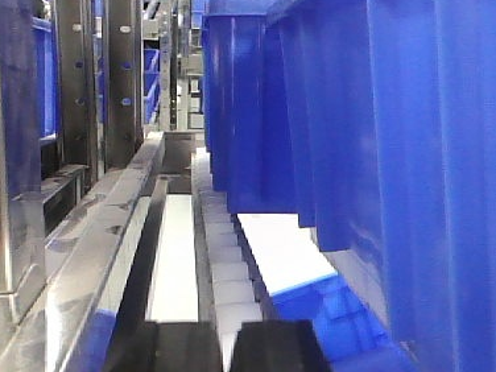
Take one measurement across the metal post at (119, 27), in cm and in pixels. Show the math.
Physical span ≈ 5.2 cm
Endpoints: (102, 27), (141, 27)
Apparent span = 141 - 102 = 39 px
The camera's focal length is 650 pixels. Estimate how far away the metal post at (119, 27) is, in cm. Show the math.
Depth = focal length · physical span / apparent span = 650 · 5.2 / 39 = 86.7 cm
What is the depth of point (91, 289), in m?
0.277
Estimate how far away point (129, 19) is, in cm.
89.7
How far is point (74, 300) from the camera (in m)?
0.260
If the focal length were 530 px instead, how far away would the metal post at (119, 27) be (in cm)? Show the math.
Depth = focal length · physical span / apparent span = 530 · 5.2 / 39 = 70.7 cm
